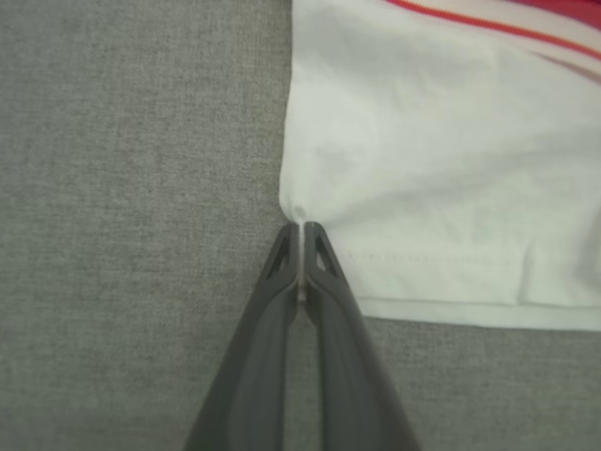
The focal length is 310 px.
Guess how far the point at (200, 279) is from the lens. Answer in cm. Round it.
About 9 centimetres.
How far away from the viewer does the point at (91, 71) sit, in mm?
Looks like 99 millimetres.
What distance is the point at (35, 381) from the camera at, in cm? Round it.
Approximately 9 centimetres.
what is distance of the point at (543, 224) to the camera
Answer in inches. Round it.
Maybe 4 inches.
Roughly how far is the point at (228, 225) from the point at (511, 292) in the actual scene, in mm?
~92 millimetres
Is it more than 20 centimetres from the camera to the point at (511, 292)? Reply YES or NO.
NO.
